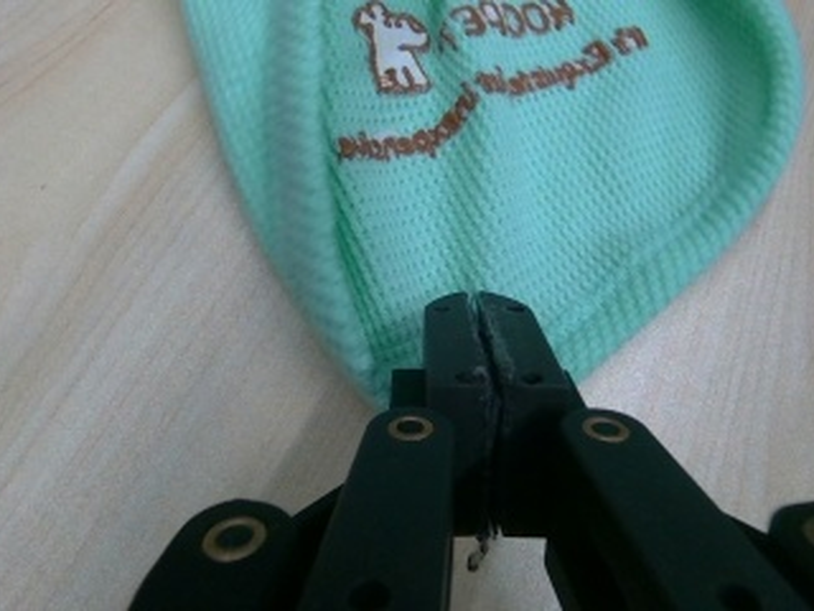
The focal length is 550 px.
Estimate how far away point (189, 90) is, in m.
0.13
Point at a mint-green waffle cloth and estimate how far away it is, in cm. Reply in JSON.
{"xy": [517, 148], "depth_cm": 11.2}
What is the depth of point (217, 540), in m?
0.06
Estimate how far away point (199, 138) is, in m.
0.12
